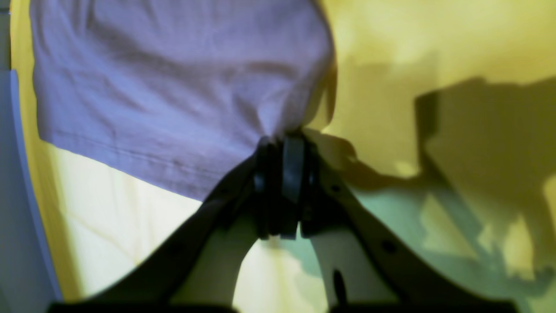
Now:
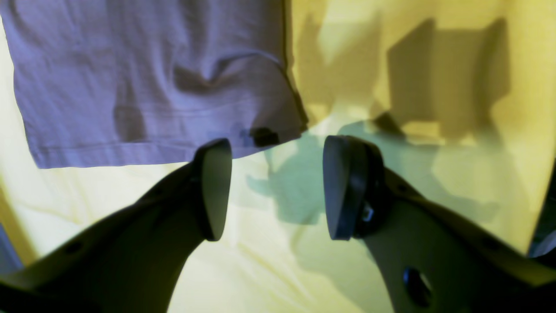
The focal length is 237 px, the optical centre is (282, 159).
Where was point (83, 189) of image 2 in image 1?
[152, 229]
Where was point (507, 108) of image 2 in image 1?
out of view
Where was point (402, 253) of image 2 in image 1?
on the gripper
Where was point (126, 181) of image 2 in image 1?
hidden
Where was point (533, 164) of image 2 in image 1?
out of view
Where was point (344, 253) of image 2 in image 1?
out of view
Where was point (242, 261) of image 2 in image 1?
out of view
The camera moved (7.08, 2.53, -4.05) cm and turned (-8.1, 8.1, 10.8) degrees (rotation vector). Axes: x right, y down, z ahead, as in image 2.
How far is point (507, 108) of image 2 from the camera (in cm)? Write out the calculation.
In image 1: out of view, so can't triangulate
Depth: about 10.5 cm
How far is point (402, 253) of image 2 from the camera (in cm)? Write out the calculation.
In image 1: it moves with the camera, so can't triangulate
Depth: about 7.5 cm
